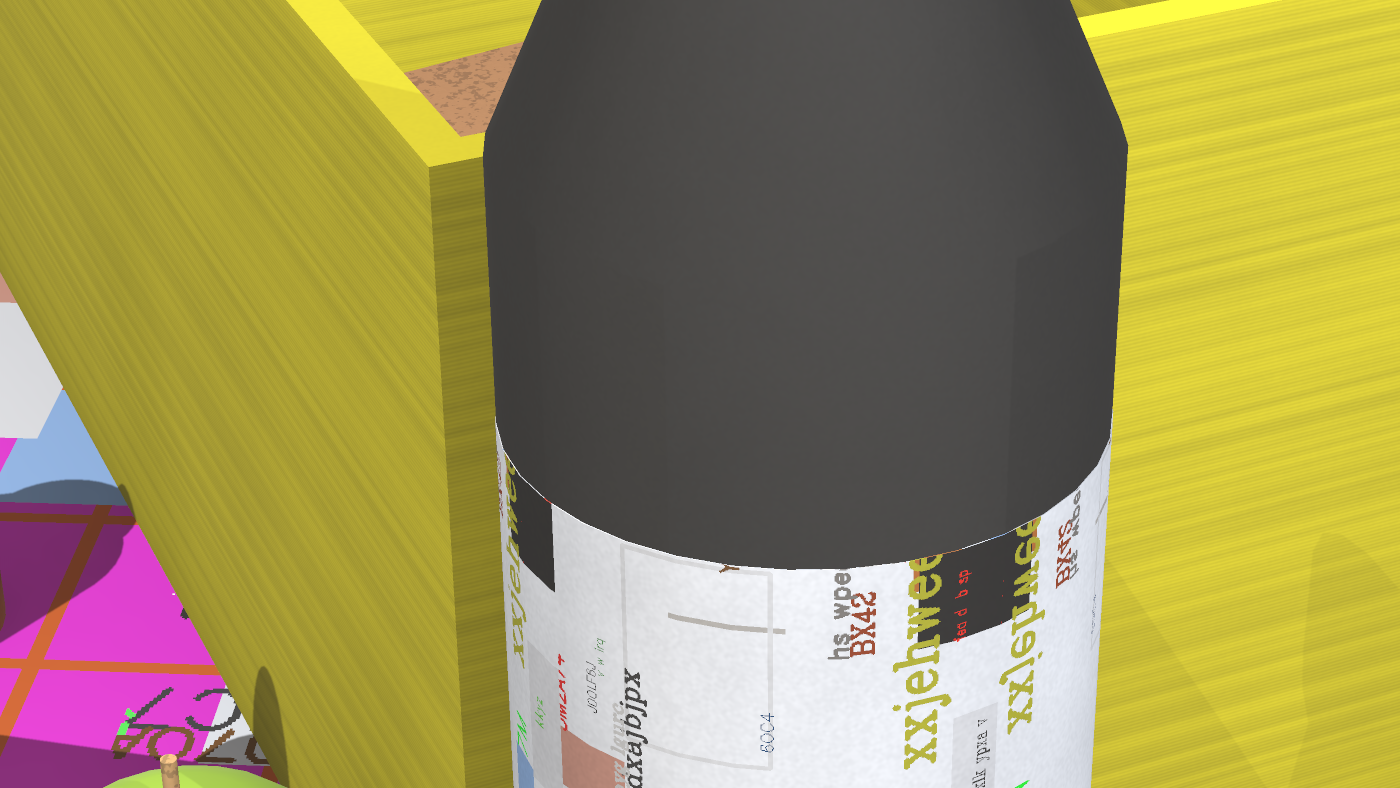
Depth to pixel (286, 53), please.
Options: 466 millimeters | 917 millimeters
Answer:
466 millimeters
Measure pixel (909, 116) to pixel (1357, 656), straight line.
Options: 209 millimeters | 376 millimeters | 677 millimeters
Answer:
209 millimeters
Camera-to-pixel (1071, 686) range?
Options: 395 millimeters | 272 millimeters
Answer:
395 millimeters
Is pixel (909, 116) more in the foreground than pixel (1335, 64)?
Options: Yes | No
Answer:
Yes
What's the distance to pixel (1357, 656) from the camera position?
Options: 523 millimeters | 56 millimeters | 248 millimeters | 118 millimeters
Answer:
523 millimeters
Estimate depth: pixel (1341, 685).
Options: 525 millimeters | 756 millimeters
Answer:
525 millimeters
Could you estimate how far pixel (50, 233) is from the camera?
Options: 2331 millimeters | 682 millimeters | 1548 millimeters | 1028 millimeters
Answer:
682 millimeters
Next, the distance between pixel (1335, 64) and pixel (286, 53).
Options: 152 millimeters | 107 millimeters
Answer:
152 millimeters
